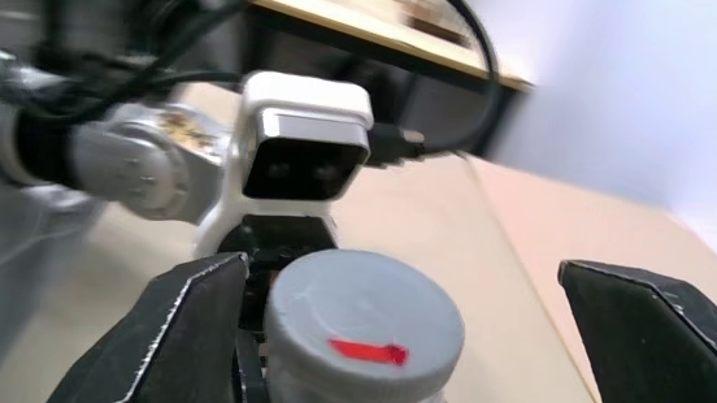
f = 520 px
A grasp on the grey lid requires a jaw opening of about 5.1 cm.
